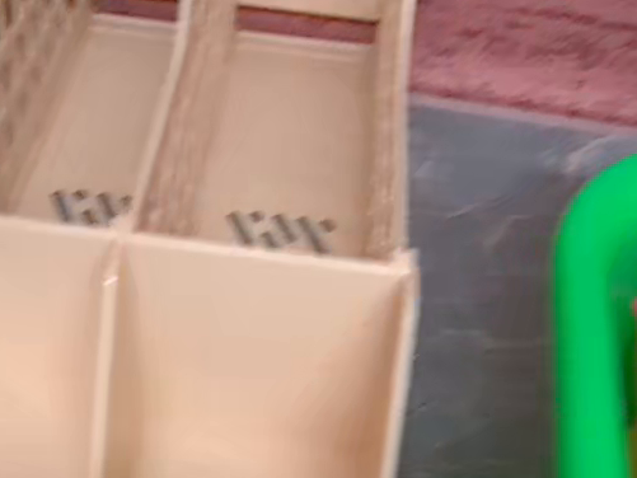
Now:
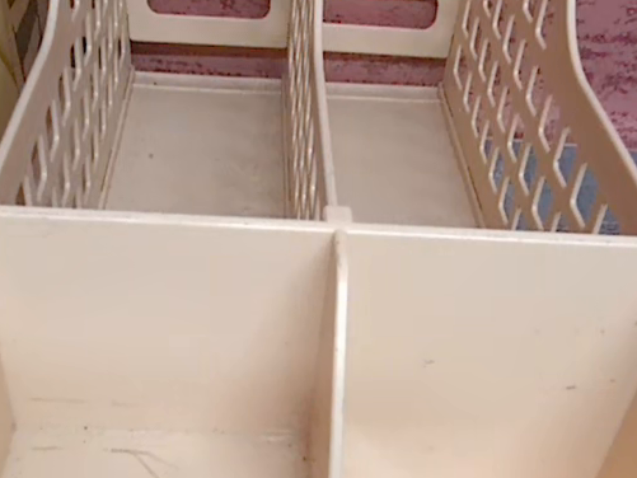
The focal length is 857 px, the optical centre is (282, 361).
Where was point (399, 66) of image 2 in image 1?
[336, 24]
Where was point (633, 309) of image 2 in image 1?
[359, 314]
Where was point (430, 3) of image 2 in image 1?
out of view
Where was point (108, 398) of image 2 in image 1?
out of view
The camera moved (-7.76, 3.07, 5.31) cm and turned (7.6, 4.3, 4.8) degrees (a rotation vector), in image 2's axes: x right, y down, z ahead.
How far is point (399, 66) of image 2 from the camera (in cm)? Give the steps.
Same point in image 1: (336, 24)
Lens distortion: small, but non-square pixels can throw off triangulation
Estimated depth: about 43.0 cm
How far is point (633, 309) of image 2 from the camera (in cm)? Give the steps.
Same point in image 1: (359, 314)
Lens distortion: small
Corrected for the turn = (359, 314) rotated by (-7.6, -4.3, -4.8) degrees = (295, 424)
Parallax in x = 295 - 633 = -338 px
Pixels from centre = 295 - 282 = 13 px
Depth = (focal length * move right - pixels from centre * move ahead) / parallax = (857 * (-7.76) - 13 * 5.31) / (-338) = (-6650.32 - 69.03) / (-338) = -6719.35 / (-338) = 19.9 cm
